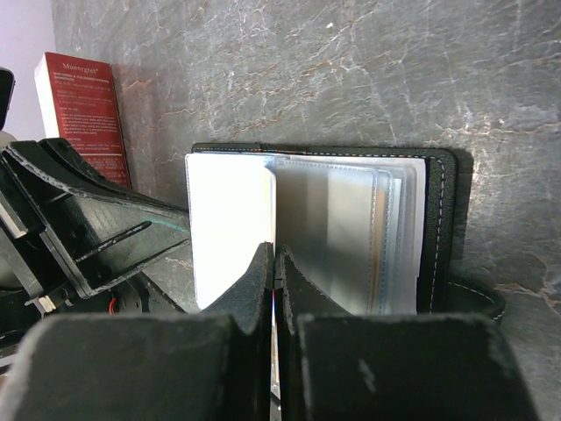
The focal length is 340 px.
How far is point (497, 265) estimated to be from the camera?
0.106 m

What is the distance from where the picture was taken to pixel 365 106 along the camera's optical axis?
0.133 m

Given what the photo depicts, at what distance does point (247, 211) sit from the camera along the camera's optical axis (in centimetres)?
18.7

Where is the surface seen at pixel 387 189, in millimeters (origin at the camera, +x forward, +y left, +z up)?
(130, -41, 8)

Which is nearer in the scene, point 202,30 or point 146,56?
point 202,30

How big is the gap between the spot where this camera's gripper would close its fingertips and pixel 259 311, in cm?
7.0

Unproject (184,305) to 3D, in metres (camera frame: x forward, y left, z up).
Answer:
(0.284, 0.078, -0.078)

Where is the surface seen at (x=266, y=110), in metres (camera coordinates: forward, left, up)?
(0.176, 0.007, 0.052)

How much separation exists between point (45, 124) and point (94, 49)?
4.33 inches

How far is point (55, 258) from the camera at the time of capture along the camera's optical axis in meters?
0.207

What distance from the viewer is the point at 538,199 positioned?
96 mm

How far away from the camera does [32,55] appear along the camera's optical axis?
53.1 centimetres

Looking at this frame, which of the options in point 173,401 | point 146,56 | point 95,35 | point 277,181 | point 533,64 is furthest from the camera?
point 95,35

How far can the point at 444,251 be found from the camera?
0.115 meters

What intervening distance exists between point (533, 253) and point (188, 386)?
10.6cm

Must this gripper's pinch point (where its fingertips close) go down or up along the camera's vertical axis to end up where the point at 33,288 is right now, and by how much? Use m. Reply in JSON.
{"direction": "down", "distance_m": 0.028}

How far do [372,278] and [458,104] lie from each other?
0.071 meters

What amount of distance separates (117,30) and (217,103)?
0.184 meters

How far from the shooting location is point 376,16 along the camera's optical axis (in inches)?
4.90

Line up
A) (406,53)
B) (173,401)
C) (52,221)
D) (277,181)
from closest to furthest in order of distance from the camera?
(173,401), (406,53), (277,181), (52,221)

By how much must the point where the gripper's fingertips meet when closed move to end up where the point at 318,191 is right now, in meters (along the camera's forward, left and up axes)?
(0.007, -0.020, 0.027)

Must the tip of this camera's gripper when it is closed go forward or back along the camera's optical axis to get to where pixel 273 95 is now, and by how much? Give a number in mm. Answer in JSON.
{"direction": "forward", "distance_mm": 21}

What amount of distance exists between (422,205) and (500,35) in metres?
0.055

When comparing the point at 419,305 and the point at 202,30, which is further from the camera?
the point at 202,30

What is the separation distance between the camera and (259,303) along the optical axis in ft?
0.279

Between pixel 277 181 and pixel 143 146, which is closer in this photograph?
pixel 277 181
